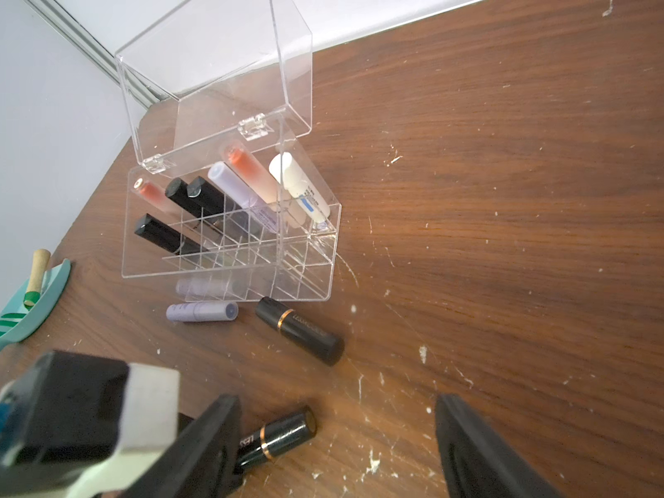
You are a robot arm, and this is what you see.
is the surface at (159, 286) more distant from the lens than the surface at (274, 208)
Yes.
Along the viewing direction, how far away is the surface at (322, 477)? (in mm)
Approx. 178 millimetres.
Is the surface at (48, 195) out past 400 millimetres from the camera?
Yes.
What distance separates the surface at (525, 119) from the camera? (in mm)
Approx. 230 millimetres.
What is the distance between the camera and the surface at (571, 219)? (in mm)
Approx. 185 millimetres.
Estimate the camera's range to the surface at (431, 253). (in mm)
Approx. 214 millimetres.
For the log: distance between the surface at (48, 195) and the surface at (571, 219)? (in mm)
Approx. 827 millimetres.
